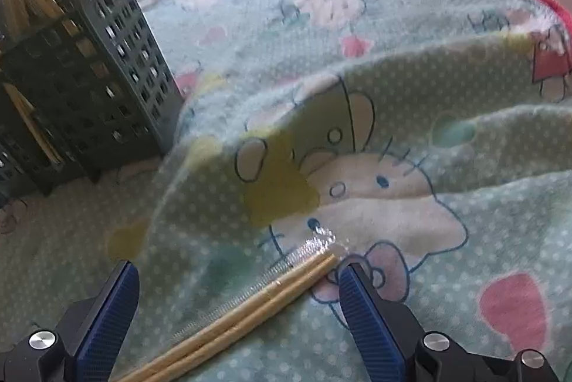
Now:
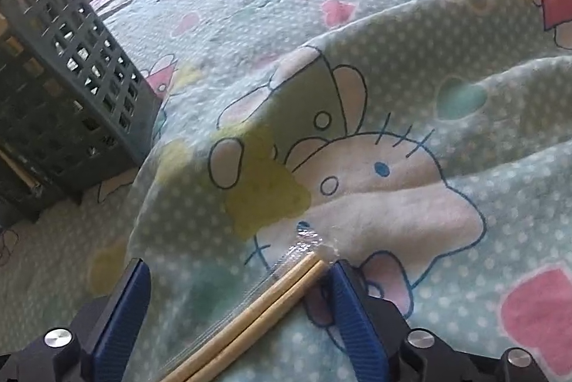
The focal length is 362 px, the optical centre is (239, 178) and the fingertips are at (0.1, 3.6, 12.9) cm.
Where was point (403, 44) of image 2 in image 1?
[409, 81]
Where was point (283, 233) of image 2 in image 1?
[295, 226]
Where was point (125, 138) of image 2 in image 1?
[156, 128]
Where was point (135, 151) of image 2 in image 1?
[162, 141]
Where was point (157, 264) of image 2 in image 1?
[179, 239]
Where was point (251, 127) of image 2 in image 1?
[275, 132]
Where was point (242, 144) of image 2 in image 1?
[266, 145]
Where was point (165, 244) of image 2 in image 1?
[188, 222]
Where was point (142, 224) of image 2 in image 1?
[169, 202]
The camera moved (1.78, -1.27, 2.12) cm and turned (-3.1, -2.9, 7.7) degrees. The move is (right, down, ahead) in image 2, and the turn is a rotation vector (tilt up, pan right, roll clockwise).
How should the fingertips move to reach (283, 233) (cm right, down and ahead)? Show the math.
Same point in image 1: (295, 226)
Lens distortion: small
Without the rotation = (295, 226) rotated by (3.1, 2.9, -7.7) degrees = (318, 197)
Parallax in y = 197 - 233 = -36 px
Pixels from centre = 197 - 178 = 19 px
Depth = (focal length × move down - pixels from centre × move ahead) / parallax = (362 × (-1.27) - 19 × 2.12) / (-36) = (-459.74 - 40.28) / (-36) = -500.02 / (-36) = 13.9 cm
Right of the camera = (x - centre x) × depth / focal length = (283 - 239) × 13.9 / 362 = 1.7 cm
Down from the camera = (y - centre y) × depth / focal length = (233 - 178) × 13.9 / 362 = 2.1 cm
Offset = (right, down, depth) - fingertips = (1.7, 2.1, 13.9) - (0.1, 3.6, 12.9) = (1.6, -1.5, 1.0) cm
Between the fingers? maybe
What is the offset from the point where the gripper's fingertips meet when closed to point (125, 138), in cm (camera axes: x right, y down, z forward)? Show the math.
Same point in image 1: (156, 128)
Lens distortion: small
Without the rotation = (156, 128) rotated by (3.1, 2.9, -7.7) degrees = (167, 119)
Parallax in x = 167 - 125 = 42 px
Pixels from centre = 167 - 239 = -72 px
Depth = (focal length × move right - pixels from centre × move ahead) / parallax = (362 × 1.78 - (-72) × 2.12) / 42 = (644.36 - (-152.64)) / 42 = 797 / 42 = 19.0 cm
Right of the camera ≈ -6.2 cm
Down from the camera ≈ -2.2 cm
Offset = (right, down, depth) - fingertips = (-6.2, -2.2, 19.0) - (0.1, 3.6, 12.9) = (-6.3, -5.8, 6.1) cm
Between the fingers? no
